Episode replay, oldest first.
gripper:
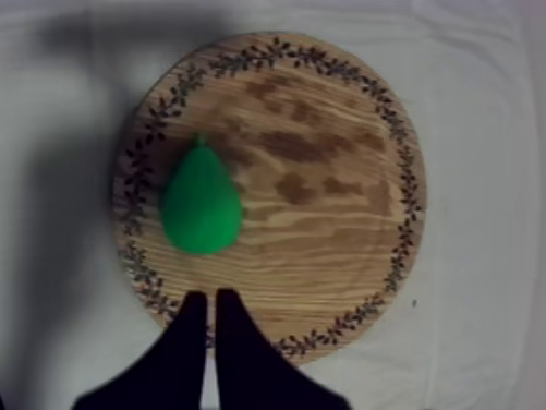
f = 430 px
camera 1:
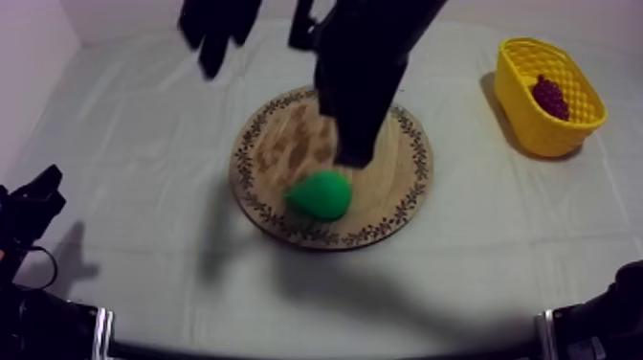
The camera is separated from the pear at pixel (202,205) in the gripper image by 11.9 in.
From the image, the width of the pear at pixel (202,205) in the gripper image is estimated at 2.3 in.
